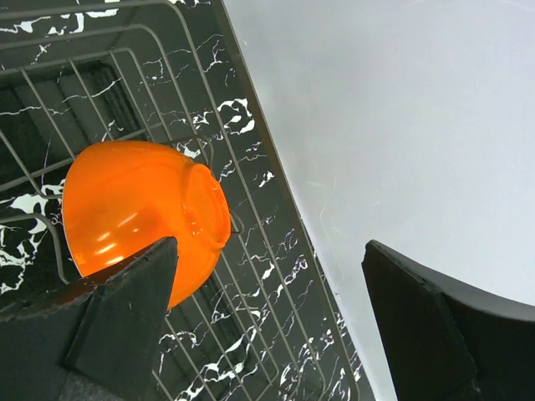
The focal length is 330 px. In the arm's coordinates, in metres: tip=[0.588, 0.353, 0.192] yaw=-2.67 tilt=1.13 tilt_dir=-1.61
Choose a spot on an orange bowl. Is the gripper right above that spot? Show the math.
Orange bowl: pixel (135, 192)
Going straight down, the gripper lands at: (192, 240)
Error right in the picture ≈ -0.031 m
Error up in the picture ≈ 0.028 m
Picture right, in the arm's axes = (cos(yaw), sin(yaw)) = (cos(-2.67), sin(-2.67)) = (-0.891, -0.454)
Picture up, in the arm's axes = (-sin(yaw), cos(yaw)) = (0.454, -0.891)
Move = error right * picture right + error up * picture up = -0.031 * (-0.891, -0.454) + 0.028 * (0.454, -0.891) = (0.040, -0.011) m
Target = tip + move = (0.588, 0.353) + (0.040, -0.011) = (0.628, 0.342) m
Distance to move = sqrt(0.040^2 + (-0.011)^2) = 0.041 m
Lined up (within 0.02 m)? 0.041 >= 0.02, so no
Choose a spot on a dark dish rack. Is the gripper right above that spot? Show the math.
Dark dish rack: pixel (75, 78)
Going straight down, the gripper lands at: (192, 240)
Error right in the picture ≈ -0.034 m
Error up in the picture ≈ 0.120 m
Picture right, in the arm's axes = (cos(yaw), sin(yaw)) = (cos(-2.67), sin(-2.67)) = (-0.891, -0.454)
Picture up, in the arm's axes = (-sin(yaw), cos(yaw)) = (0.454, -0.891)
Move = error right * picture right + error up * picture up = -0.034 * (-0.891, -0.454) + 0.120 * (0.454, -0.891) = (0.085, -0.091) m
Target = tip + move = (0.588, 0.353) + (0.085, -0.091) = (0.673, 0.262) m
Distance to move = sqrt(0.085^2 + (-0.091)^2) = 0.125 m
Lined up (within 0.02 m)? 0.125 >= 0.02, so no
